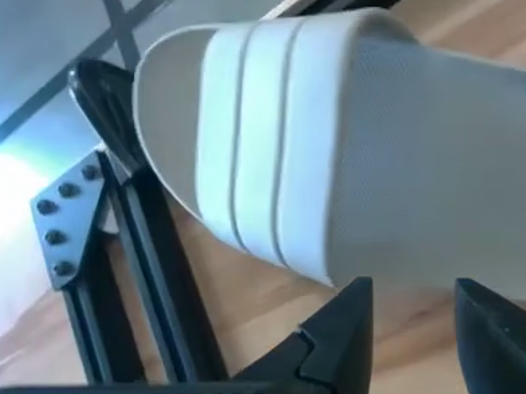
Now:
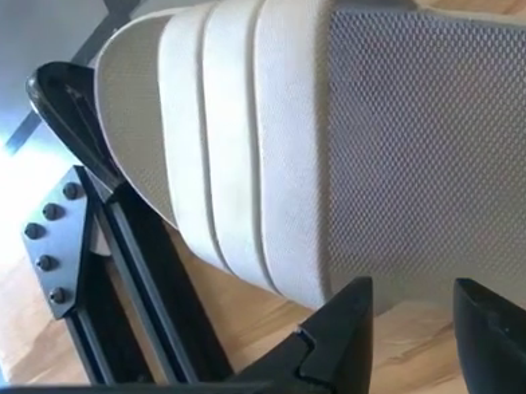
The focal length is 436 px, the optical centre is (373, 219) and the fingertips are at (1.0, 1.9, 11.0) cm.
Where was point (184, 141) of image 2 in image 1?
[218, 133]
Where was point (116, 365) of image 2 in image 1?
[109, 340]
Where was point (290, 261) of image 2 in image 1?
[299, 240]
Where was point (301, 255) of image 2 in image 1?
[309, 235]
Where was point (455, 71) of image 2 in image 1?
[445, 98]
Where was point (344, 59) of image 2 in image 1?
[359, 80]
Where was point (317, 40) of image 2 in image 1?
[341, 63]
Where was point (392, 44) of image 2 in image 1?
[402, 72]
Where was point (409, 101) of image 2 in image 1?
[408, 119]
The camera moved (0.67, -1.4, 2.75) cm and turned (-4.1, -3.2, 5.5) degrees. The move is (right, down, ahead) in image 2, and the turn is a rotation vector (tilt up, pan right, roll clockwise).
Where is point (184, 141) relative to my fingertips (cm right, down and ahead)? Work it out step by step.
Match in image 1: (218, 133)
Lens distortion: small
With the camera's turn undone = (218, 133) rotated by (4.1, 3.2, -5.5) degrees = (234, 116)
Parallax in x = 234 - 184 = 50 px
Pixels from centre = 234 - 373 = -139 px
Depth = (focal length * move right - pixels from centre * move ahead) / parallax = (436 * 0.67 - (-139) * 2.75) / 50 = (292.12 - (-382.25)) / 50 = 674.37 / 50 = 13.5 cm
Right of the camera = (x - centre x) * depth / focal length = (184 - 373) * 13.5 / 436 = -5.9 cm
Down from the camera = (y - centre y) * depth / focal length = (141 - 219) * 13.5 / 436 = -2.4 cm
From the fingertips = (right, down, depth) - fingertips = (-5.9, -2.4, 13.5) - (1.0, 1.9, 11.0) = (-6.9, -4.3, 2.5) cm
Would the fingertips close on that exact spot? no
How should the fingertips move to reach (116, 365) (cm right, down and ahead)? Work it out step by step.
Match in image 1: (109, 340)
Lens distortion: small
With the camera's turn undone = (109, 340) rotated by (4.1, 3.2, -5.5) degrees = (156, 326)
Parallax in x = 156 - 116 = 40 px
Pixels from centre = 156 - 373 = -217 px
Depth = (focal length * move right - pixels from centre * move ahead) / parallax = (436 * 0.67 - (-217) * 2.75) / 40 = (292.12 - (-596.75)) / 40 = 888.87 / 40 = 22.2 cm
Right of the camera ≈ -13.3 cm
Down from the camera ≈ 7.5 cm
From the fingertips = (right, down, depth) - fingertips = (-13.3, 7.5, 22.2) - (1.0, 1.9, 11.0) = (-14.3, 5.6, 11.2) cm
Would the fingertips close on that exact spot? no
